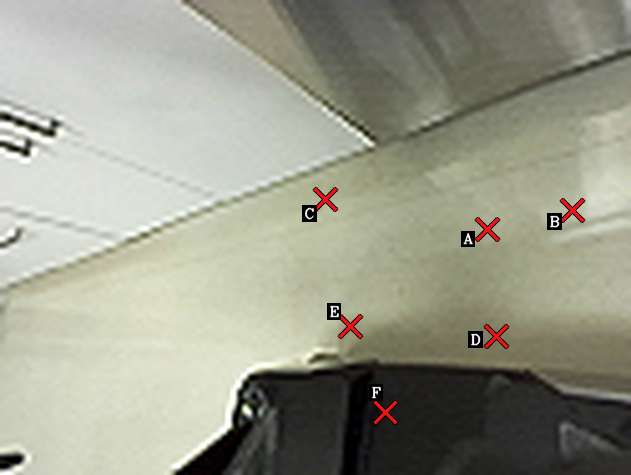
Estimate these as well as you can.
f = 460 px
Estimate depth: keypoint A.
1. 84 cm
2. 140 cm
1
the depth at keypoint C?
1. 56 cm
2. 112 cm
2
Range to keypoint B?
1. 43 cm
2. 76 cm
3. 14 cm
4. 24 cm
2
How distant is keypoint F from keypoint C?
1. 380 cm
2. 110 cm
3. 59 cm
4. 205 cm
3
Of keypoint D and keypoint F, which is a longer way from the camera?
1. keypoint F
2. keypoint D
2
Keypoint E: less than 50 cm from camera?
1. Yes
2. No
2
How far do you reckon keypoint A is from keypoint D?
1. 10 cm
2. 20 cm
2
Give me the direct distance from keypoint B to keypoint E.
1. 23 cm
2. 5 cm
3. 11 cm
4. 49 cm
4
